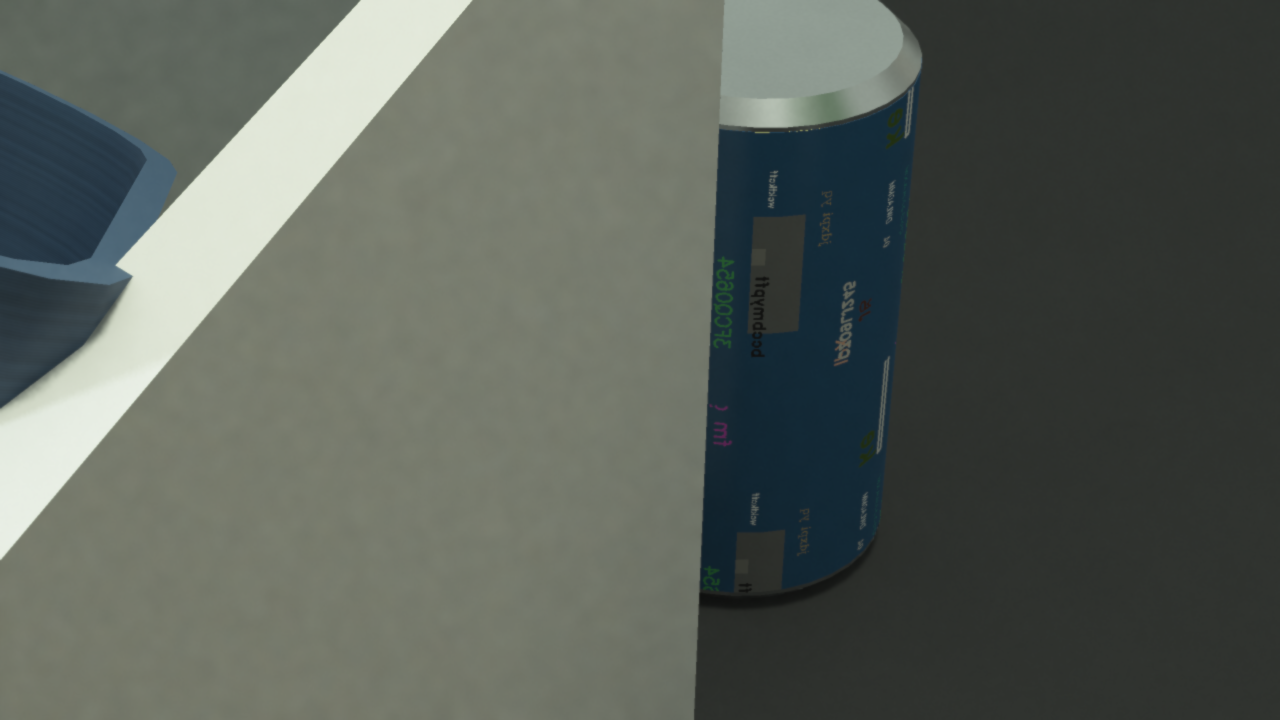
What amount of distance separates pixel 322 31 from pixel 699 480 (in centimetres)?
10.8

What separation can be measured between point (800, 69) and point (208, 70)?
11.9 cm

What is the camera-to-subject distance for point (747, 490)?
533 mm

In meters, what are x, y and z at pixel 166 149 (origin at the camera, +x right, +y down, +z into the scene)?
(-0.084, -0.037, 0.454)

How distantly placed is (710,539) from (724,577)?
0.41 inches

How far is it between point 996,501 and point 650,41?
23.6 cm

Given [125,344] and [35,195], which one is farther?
[35,195]

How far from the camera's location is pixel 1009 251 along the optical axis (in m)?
0.677

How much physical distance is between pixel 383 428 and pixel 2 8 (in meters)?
0.187

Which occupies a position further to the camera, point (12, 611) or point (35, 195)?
point (35, 195)

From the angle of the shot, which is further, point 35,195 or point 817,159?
point 817,159

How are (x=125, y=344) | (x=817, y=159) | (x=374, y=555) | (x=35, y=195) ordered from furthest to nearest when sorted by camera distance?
(x=817, y=159) > (x=35, y=195) > (x=374, y=555) > (x=125, y=344)

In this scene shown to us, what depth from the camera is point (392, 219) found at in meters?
0.285

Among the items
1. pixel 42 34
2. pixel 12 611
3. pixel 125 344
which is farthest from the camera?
pixel 42 34

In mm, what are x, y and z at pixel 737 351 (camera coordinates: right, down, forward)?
(20, -2, 514)

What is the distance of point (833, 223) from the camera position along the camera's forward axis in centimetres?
50.1

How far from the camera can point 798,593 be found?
55.6 cm

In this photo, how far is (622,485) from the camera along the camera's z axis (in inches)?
16.24

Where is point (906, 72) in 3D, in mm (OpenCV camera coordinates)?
(52, -56, 502)

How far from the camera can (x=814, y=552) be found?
1.796 feet

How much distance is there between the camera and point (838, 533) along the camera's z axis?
0.549 meters

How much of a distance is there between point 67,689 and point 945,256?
0.470 meters

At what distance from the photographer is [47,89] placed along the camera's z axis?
1.493ft
